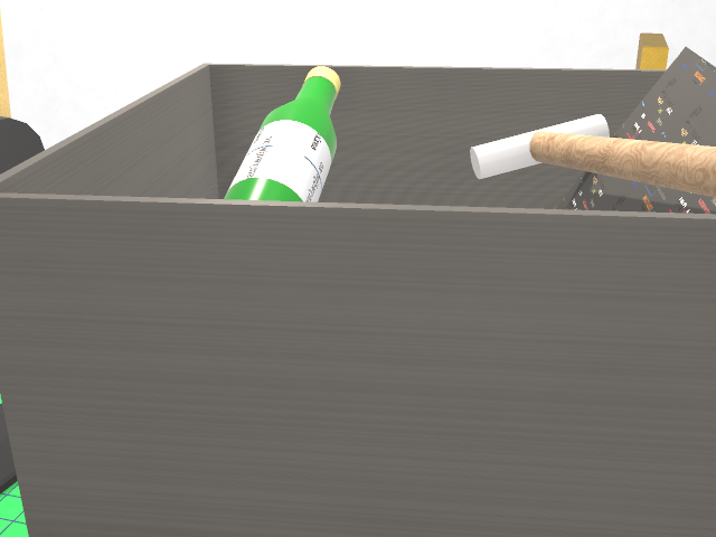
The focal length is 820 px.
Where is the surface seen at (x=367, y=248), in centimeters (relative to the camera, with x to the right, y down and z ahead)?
(0.4, -0.9, 37.4)

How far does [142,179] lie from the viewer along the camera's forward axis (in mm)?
595

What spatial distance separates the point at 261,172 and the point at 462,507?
0.255 metres

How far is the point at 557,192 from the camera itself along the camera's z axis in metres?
0.755

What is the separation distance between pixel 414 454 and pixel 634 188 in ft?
0.919

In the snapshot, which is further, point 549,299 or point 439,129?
point 439,129

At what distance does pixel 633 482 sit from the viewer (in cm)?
40.5

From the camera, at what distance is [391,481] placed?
0.421 meters

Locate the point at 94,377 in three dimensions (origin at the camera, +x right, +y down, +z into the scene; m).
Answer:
(-0.133, 0.055, 0.417)

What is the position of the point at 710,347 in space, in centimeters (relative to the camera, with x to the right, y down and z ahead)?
(16.0, 3.6, 37.3)

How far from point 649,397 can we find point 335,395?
5.89 inches

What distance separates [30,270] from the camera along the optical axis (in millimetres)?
397

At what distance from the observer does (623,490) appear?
0.408m

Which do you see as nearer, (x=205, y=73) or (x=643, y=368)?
(x=643, y=368)

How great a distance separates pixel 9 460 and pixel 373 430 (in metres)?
0.281

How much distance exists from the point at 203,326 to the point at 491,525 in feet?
0.589

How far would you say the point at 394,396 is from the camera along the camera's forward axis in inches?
15.82

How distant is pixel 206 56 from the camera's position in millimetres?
2796

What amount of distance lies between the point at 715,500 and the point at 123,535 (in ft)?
1.019

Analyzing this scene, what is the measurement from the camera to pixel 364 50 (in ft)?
9.316
